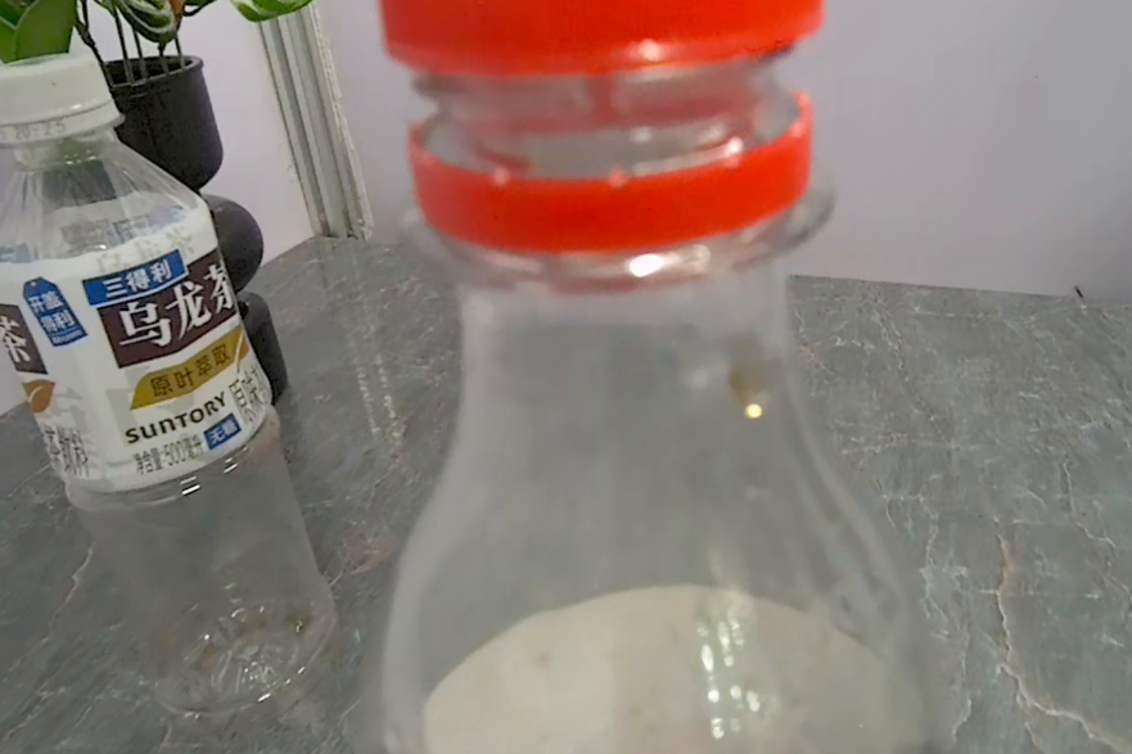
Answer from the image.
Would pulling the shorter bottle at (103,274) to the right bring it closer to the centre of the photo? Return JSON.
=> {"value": "yes"}
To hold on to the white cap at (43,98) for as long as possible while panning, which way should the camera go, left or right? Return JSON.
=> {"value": "left"}
